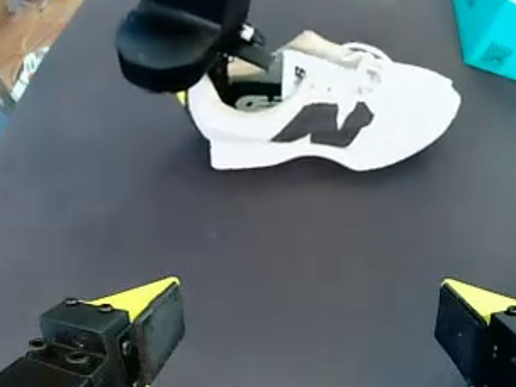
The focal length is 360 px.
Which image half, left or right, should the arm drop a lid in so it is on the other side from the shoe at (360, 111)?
left
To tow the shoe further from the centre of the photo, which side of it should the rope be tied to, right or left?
right
